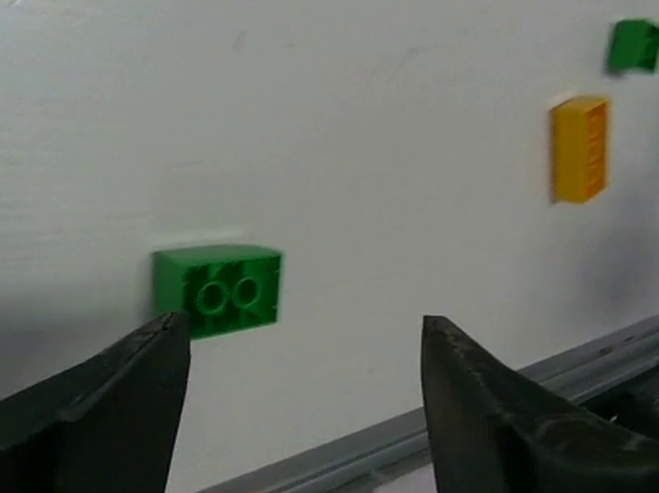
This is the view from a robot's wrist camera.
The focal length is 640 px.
Under the convention that brightness falls off with distance from the lens in a depth image, which object shows up more brightly, the green lego at (223, 283) or the small green brick at (635, 47)?
a: the green lego
b: the small green brick
-> a
To hide the small green brick at (635, 47), which half of the photo should you cover, the left or right?
a: left
b: right
-> b
Sweeping the green lego at (223, 283) away from the small green brick at (635, 47) means moving it which way in the image, right or left?
a: left
b: right
-> a
